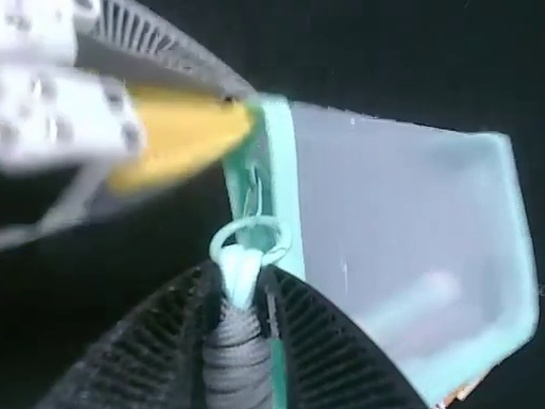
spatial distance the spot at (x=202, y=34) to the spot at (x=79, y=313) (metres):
0.169
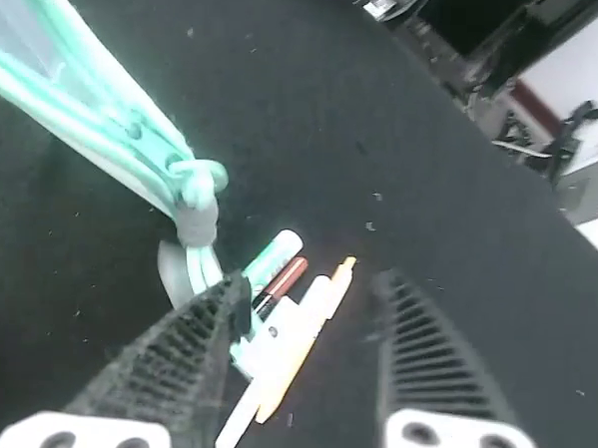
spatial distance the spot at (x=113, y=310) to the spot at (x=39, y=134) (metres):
0.135
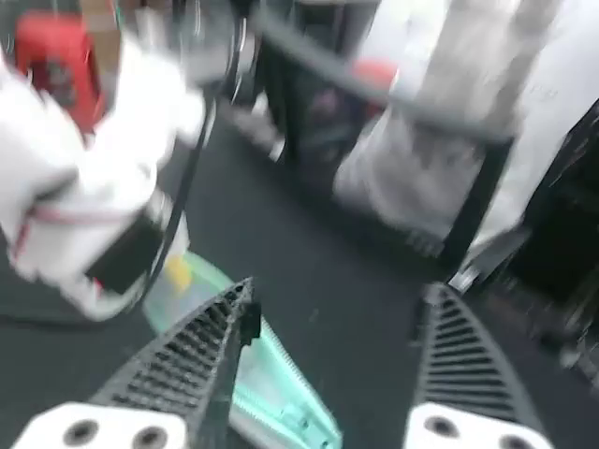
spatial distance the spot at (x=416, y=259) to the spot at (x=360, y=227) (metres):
0.082
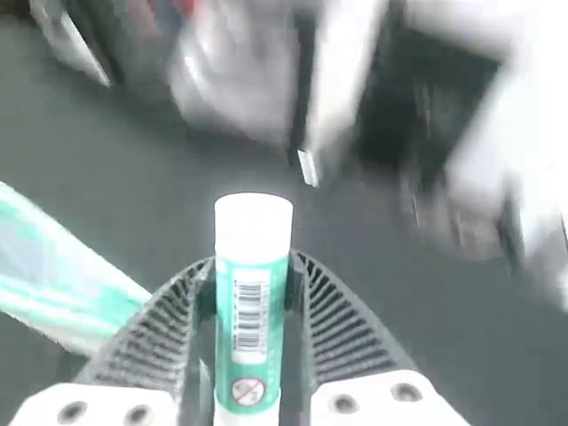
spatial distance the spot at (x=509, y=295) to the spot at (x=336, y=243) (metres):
0.189
